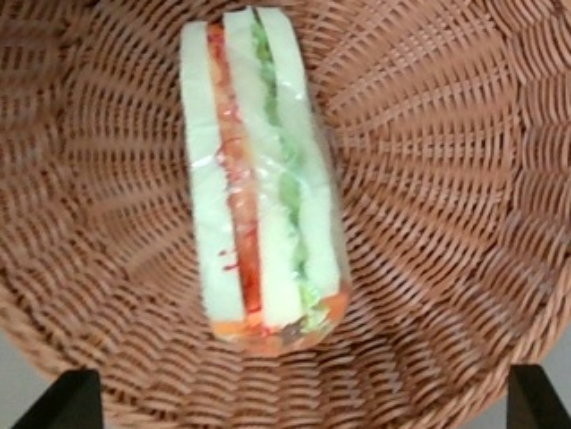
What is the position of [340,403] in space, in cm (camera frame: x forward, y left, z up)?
(33.4, -2.7, -8.8)

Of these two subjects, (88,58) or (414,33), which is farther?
(88,58)

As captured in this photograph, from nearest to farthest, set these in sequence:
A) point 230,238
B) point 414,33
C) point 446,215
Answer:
point 230,238 < point 414,33 < point 446,215

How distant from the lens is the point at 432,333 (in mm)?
336

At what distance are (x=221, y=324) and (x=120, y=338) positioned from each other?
137mm

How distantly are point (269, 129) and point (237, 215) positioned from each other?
0.126ft

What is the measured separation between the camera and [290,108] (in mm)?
266

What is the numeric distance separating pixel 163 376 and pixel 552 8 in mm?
242

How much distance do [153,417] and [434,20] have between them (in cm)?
21.8

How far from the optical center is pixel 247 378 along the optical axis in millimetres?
351

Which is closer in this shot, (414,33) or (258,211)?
(258,211)

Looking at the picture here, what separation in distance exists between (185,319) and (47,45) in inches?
5.74

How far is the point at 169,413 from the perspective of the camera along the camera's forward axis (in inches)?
13.24

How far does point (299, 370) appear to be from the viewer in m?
0.352

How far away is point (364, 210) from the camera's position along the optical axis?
1.081ft

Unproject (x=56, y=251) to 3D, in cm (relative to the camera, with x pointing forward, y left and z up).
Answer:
(34.6, 10.5, -1.6)

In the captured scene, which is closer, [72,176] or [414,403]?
[414,403]

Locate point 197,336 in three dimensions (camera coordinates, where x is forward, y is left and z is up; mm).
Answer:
(363, 42, -60)

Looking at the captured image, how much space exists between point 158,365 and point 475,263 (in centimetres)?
15.8

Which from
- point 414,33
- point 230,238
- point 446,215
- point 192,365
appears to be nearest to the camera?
point 230,238

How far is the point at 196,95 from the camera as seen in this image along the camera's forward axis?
273mm

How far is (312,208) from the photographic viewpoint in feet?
0.789

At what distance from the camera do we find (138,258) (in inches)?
14.05
